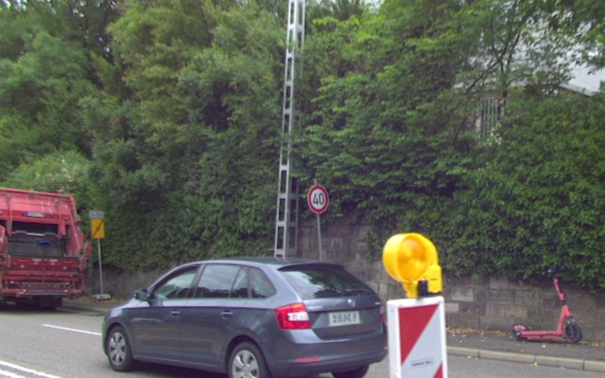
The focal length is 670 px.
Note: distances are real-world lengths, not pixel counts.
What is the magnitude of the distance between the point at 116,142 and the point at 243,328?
1578cm

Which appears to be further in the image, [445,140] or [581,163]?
[445,140]

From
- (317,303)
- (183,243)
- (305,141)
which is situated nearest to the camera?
(317,303)

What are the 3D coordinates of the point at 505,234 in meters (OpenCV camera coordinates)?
(3.57, 0.77, 11.42)

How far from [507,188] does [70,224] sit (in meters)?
13.2

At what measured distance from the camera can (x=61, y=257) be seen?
64.9 ft

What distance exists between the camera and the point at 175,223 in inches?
754

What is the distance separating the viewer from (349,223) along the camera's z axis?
14667 millimetres

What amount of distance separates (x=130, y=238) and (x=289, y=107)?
712cm

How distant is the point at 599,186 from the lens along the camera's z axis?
32.8ft

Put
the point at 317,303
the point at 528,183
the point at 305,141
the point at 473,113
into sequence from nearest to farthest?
the point at 317,303
the point at 528,183
the point at 473,113
the point at 305,141

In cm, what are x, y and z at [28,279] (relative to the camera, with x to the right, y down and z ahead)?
(-723, 236, 1805)

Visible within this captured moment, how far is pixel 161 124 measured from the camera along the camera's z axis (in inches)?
736

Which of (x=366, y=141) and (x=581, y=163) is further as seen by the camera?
(x=366, y=141)

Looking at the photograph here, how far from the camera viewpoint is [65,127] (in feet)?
109

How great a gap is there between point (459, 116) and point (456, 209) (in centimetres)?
205

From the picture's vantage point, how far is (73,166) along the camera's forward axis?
25.5m

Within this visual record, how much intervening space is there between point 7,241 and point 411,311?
14.6 meters

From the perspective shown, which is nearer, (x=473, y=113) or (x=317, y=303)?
(x=317, y=303)

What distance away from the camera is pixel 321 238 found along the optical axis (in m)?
15.3

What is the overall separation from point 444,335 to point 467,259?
19.6 ft

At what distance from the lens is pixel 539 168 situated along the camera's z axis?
35.6 ft

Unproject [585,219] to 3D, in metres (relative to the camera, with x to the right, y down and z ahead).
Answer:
(4.42, 0.46, 10.09)
